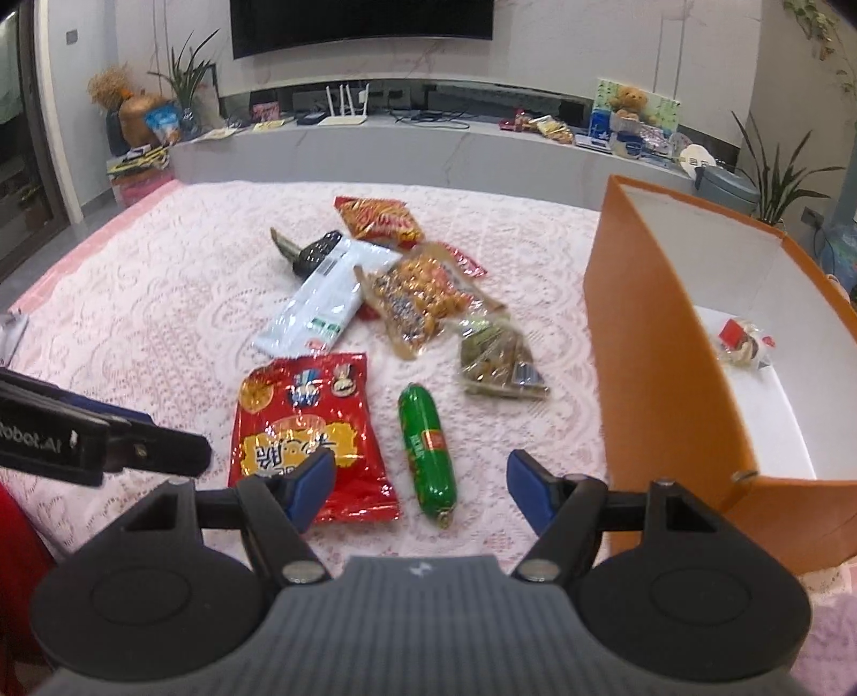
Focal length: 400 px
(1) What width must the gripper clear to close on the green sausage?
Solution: 2.2 cm
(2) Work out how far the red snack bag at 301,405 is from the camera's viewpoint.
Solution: 22.0 cm
